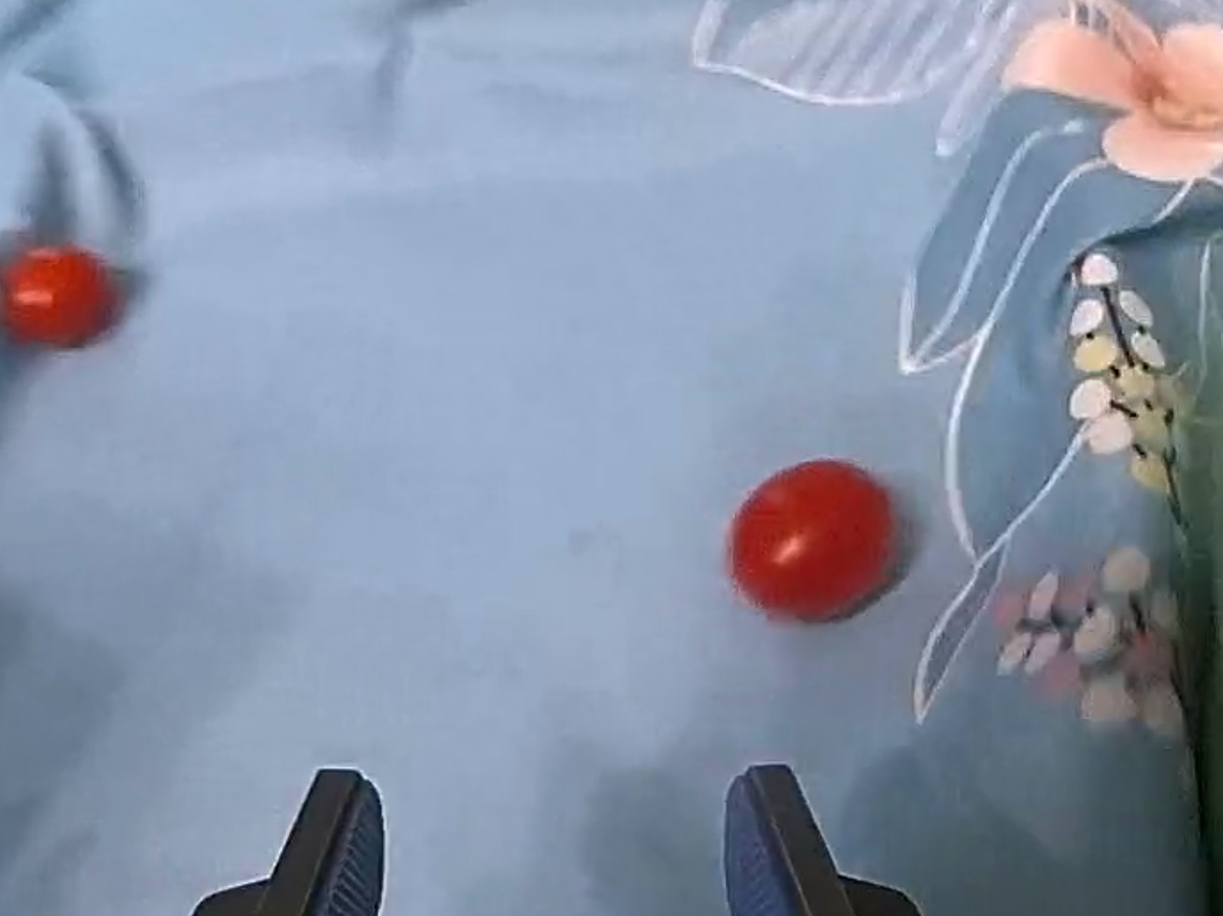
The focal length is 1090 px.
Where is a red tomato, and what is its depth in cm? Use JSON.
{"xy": [810, 551], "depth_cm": 17.4}
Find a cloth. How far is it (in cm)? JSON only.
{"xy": [583, 70], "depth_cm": 26.4}
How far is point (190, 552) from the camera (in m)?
0.230
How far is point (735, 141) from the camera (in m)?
0.254
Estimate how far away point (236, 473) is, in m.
0.240
